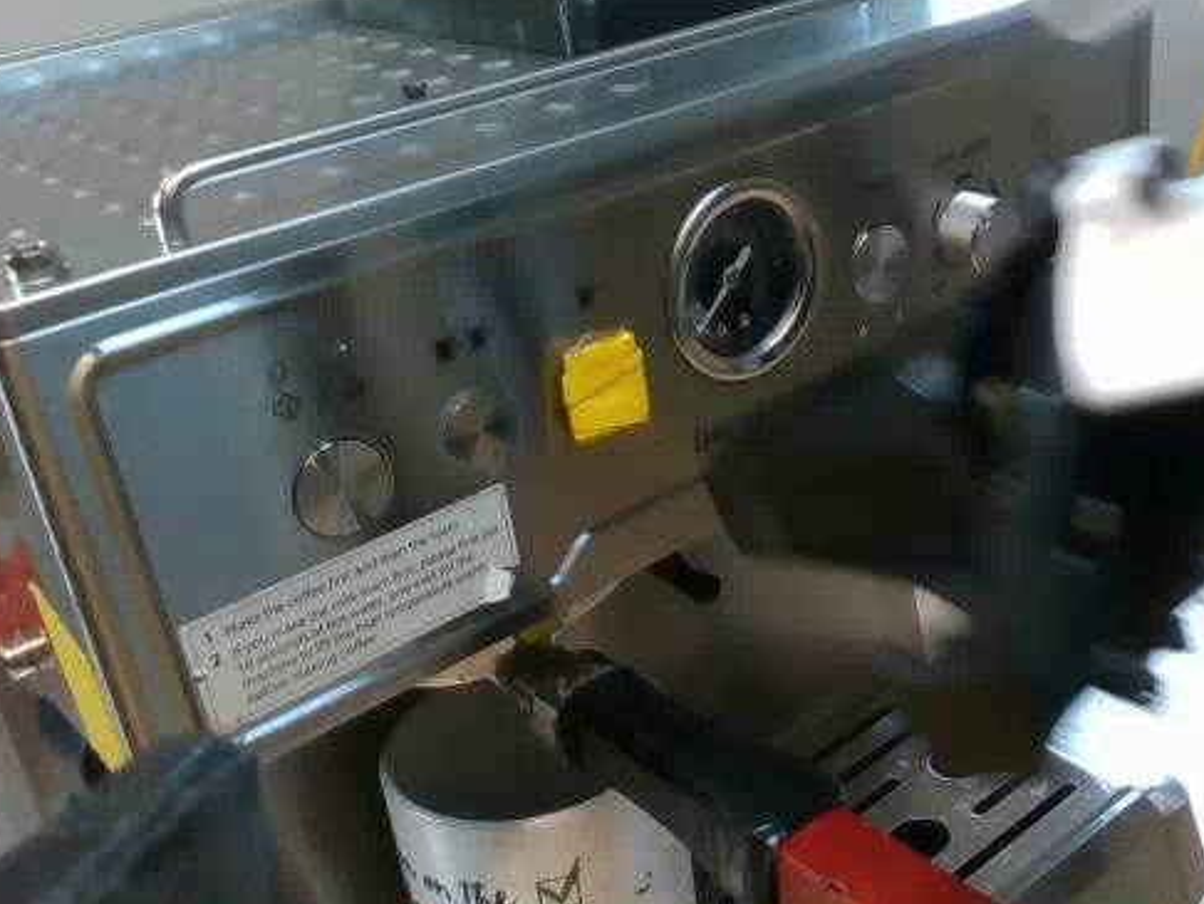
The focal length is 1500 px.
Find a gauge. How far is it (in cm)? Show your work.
Position in the image: (744, 268)
Edges: (743, 179), (743, 377)
Span in pixels = 377 − 179 = 198 px
Physical span ≈ 4.5 cm
Distance = focal length × physical span / span in pixels = 1500 × 4.5 / 198 = 34.1 cm
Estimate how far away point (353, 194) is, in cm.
27.0
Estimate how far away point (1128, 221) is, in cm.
23.2
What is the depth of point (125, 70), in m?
0.412
